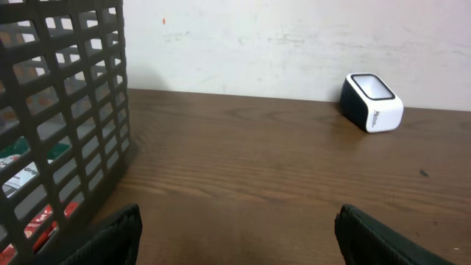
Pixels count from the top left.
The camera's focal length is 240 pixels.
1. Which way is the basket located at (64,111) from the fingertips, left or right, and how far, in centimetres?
Best guess: 15.3 cm to the left.
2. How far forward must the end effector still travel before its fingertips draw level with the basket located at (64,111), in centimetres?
The basket located at (64,111): 12.6 cm.
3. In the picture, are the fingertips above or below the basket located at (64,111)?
The fingertips appear below the basket located at (64,111) in the picture.
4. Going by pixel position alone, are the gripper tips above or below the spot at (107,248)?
The gripper tips appear above the spot at (107,248) in the camera image.
